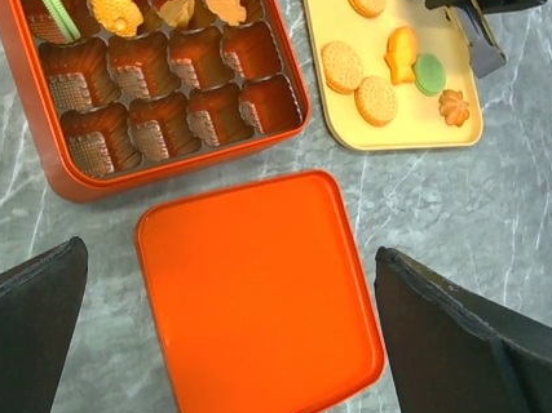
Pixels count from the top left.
(1) Turning the image 90 degrees clockwise, in which half would the yellow tray at 419,127 land, top or bottom?
Solution: bottom
(2) Tapping the lid at 257,292 on its right side as the camera sees it: will that move the lid at 257,292 away from the orange cookie at 341,62?
Solution: yes
(3) From the camera's view, which side of the lid at 257,292 faces away from the orange cookie at 341,62, left or right, so a sideways reach there won't hit the orange cookie at 341,62?
Solution: left
